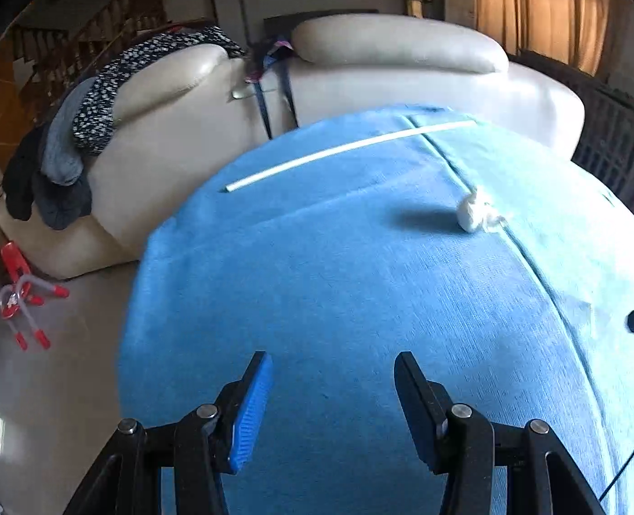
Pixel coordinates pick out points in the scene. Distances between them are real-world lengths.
measured distance pixel [401, 190] to pixel [385, 399]:
0.261 meters
depth to pixel [354, 213]:
0.315 meters
farther item, pixel [465, 169] vs pixel [495, 283]:
Pixel [465, 169]
pixel [286, 145] distance from lens:
0.481 meters
pixel [385, 399] distance from lens:
0.170 meters
pixel [241, 226] camera range:
0.323 meters
viewer distance to pixel [401, 190]:
0.342 meters
